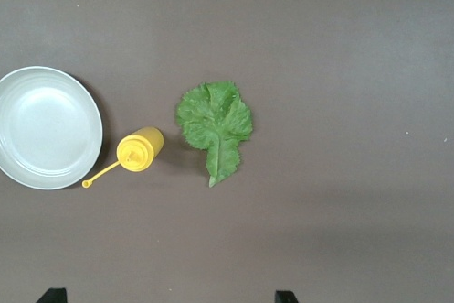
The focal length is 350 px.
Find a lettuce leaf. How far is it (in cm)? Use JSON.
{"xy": [212, 115], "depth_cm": 56.3}
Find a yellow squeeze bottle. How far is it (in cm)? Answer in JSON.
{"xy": [137, 149], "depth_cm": 43.7}
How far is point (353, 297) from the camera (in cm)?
63.3
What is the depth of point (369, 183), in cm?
58.9
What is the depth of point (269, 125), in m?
0.58
